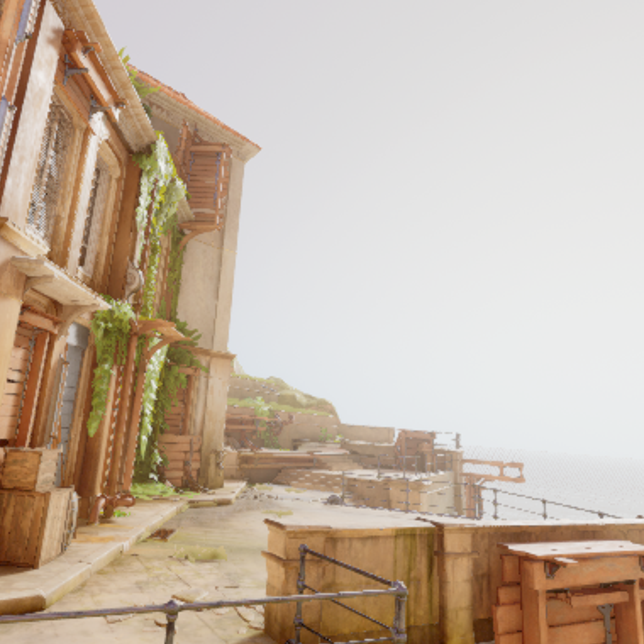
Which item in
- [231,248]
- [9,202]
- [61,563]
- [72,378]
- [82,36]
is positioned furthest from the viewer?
[231,248]

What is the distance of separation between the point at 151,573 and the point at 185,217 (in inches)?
491

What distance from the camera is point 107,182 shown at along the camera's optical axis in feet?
40.2

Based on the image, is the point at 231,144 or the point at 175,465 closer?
the point at 175,465

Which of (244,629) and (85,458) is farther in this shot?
(85,458)

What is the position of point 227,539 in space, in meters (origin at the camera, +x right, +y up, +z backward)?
(-1.98, -4.38, -11.39)

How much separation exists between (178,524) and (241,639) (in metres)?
6.84

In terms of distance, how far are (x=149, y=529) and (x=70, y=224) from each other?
633 centimetres

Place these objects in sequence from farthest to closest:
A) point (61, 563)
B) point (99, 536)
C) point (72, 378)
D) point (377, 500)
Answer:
point (377, 500), point (72, 378), point (99, 536), point (61, 563)

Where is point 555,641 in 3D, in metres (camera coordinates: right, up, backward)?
(3.13, -4.33, -8.25)

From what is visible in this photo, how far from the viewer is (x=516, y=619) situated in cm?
791

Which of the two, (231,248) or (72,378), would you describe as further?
(231,248)

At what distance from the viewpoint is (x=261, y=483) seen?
75.5ft

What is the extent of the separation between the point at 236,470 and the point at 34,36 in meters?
17.9

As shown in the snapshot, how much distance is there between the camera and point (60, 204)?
9.88 m

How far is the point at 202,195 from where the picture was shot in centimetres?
1866

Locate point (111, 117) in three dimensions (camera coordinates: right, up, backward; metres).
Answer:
(-4.42, 4.27, -10.58)

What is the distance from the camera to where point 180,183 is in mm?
15357

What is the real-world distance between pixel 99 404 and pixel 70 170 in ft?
16.3

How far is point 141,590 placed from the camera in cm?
753

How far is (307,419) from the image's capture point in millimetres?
30605

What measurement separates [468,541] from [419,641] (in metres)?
1.38

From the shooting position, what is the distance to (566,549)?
8.08 meters
